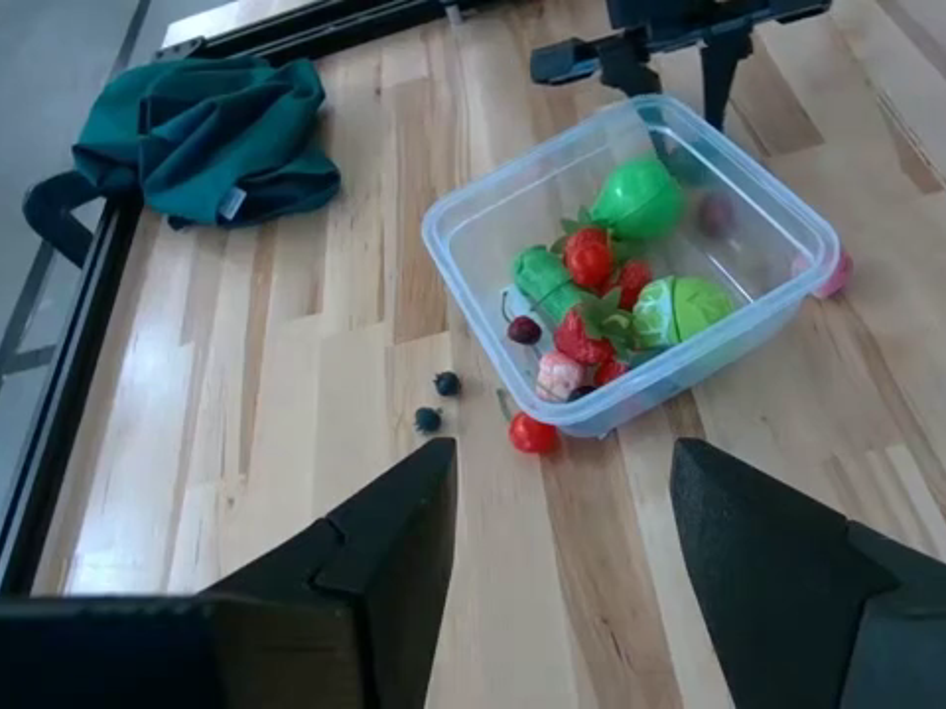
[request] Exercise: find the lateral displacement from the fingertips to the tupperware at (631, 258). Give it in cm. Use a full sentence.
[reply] To be in line with the tupperware at (631, 258), the fingertips should slide 5.5 centimeters to the right.
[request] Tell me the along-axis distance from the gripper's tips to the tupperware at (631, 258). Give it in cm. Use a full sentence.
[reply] Projected onto the approach axis, the distance from the fingertips to the tupperware at (631, 258) comes to 28.1 centimeters.
